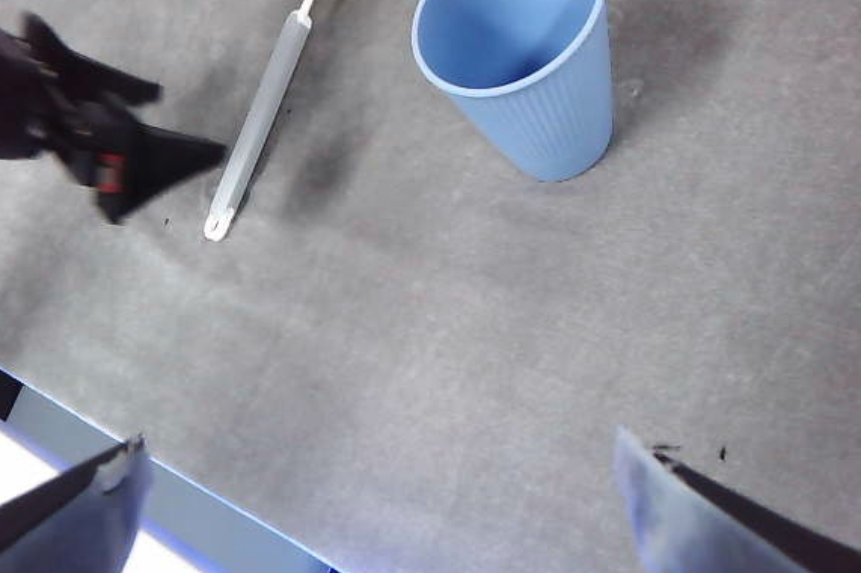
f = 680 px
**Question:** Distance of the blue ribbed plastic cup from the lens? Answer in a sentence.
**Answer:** It's 0.348 metres away.

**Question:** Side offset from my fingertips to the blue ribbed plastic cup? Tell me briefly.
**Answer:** Around 0.062 metres to the right.

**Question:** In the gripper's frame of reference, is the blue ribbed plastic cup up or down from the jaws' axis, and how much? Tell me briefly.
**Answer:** Looks like 0.082 metres up.

